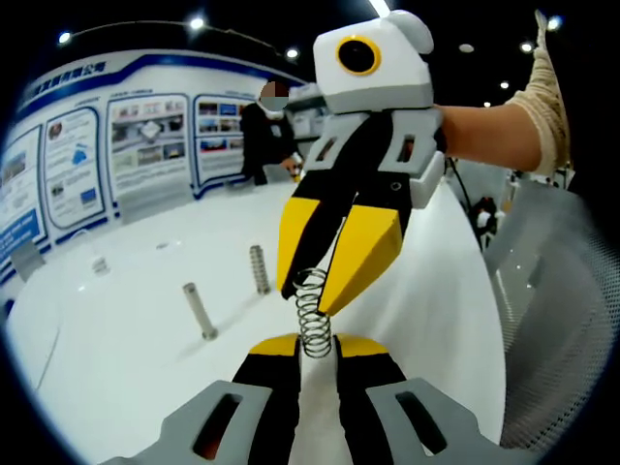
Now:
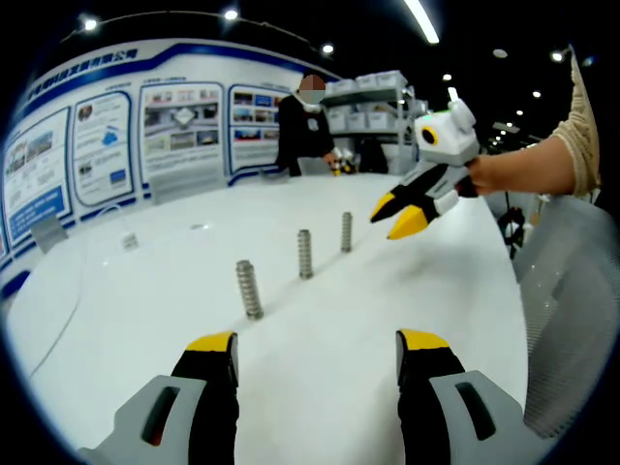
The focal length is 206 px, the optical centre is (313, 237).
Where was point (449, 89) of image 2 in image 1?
hidden
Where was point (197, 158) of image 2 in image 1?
[164, 172]
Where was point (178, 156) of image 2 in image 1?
[146, 171]
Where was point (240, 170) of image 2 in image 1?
[208, 181]
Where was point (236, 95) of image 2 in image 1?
[201, 105]
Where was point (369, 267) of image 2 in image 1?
hidden
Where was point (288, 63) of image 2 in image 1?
[252, 70]
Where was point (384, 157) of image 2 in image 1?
hidden
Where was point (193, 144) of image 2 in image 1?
[160, 158]
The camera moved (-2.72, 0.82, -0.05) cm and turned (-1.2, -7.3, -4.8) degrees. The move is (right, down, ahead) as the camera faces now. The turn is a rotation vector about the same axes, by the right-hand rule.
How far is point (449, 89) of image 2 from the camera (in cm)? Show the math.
Same point in image 1: hidden, so can't triangulate
Depth ≈ 256.6 cm
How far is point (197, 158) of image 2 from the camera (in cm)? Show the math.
Same point in image 1: (164, 172)
Lens distortion: too large to triangulate
Depth ≈ 175.9 cm
